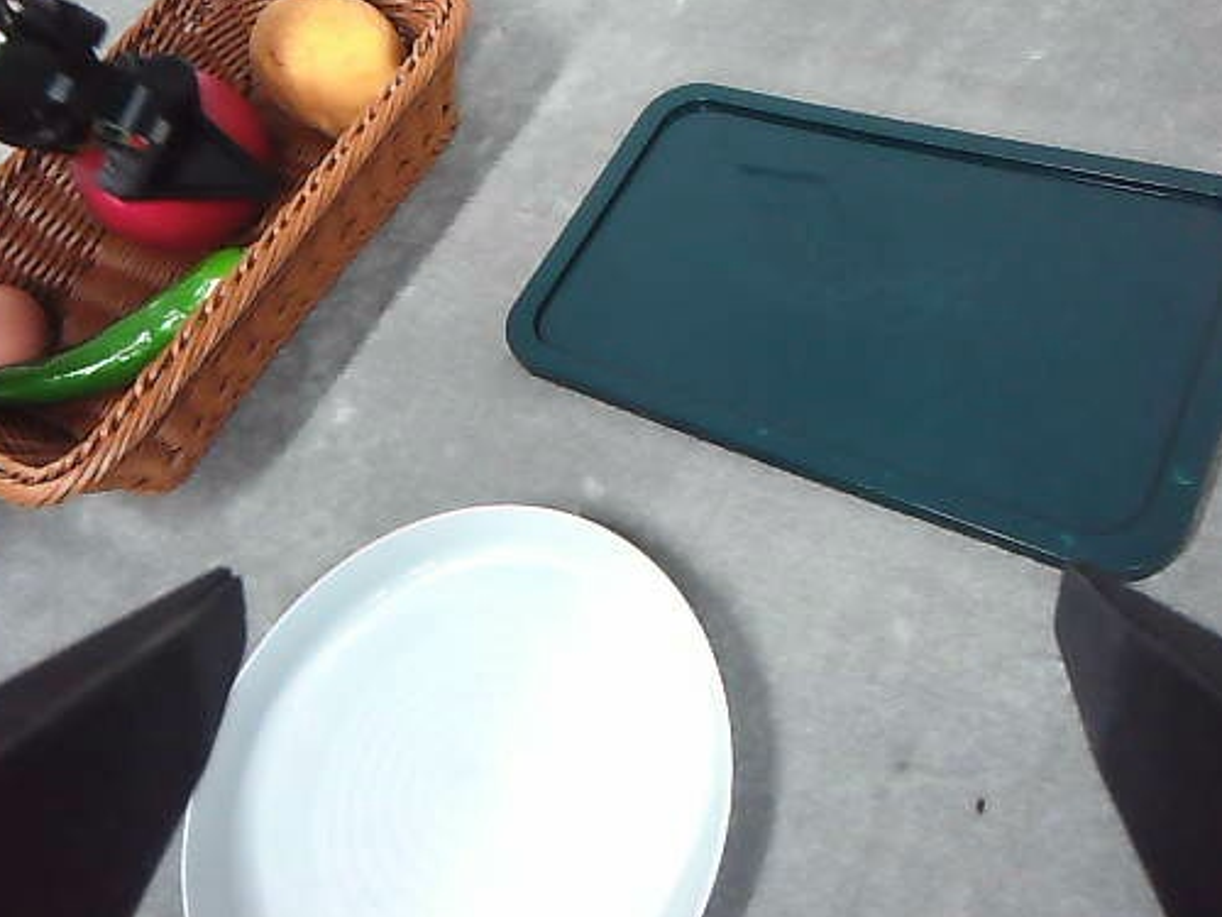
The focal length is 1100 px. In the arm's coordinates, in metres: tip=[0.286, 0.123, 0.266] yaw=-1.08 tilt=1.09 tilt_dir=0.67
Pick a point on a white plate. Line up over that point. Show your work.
White plate: pixel (463, 734)
Spot straight below the gripper: below the picture
Gap right in the picture ~ -0.139 m
Gap up in the picture ~ 0.077 m
Picture right, in the arm's axes = (cos(yaw), sin(yaw)) = (cos(-1.08), sin(-1.08)) = (0.471, -0.882)
Picture up, in the arm's axes = (-sin(yaw), cos(yaw)) = (0.882, 0.471)
Move = gap right * picture right + gap up * picture up = -0.139 * (0.471, -0.882) + 0.077 * (0.882, 0.471) = (0.002, 0.159) m
New position = tip + move = (0.286, 0.123) + (0.002, 0.159) = (0.288, 0.282) m
Length of the move = sqrt(0.002**2 + 0.159**2) = 0.159 m
Lined up to begin with (within 0.02 m)? 0.159 >= 0.02, so no
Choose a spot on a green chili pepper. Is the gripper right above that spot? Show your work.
Green chili pepper: pixel (81, 358)
Spot straight below the gripper: below the picture
Gap right in the picture ~ -0.312 m
Gap up in the picture ~ 0.237 m
Picture right, in the arm's axes = (cos(yaw), sin(yaw)) = (cos(-1.08), sin(-1.08)) = (0.471, -0.882)
Picture up, in the arm's axes = (-sin(yaw), cos(yaw)) = (0.882, 0.471)
Move = gap right * picture right + gap up * picture up = -0.312 * (0.471, -0.882) + 0.237 * (0.882, 0.471) = (0.062, 0.387) m
New position = tip + move = (0.286, 0.123) + (0.062, 0.387) = (0.348, 0.510) m
Length of the move = sqrt(0.062**2 + 0.387**2) = 0.392 m
Lined up (within 0.02 m)? 0.392 >= 0.02, so no
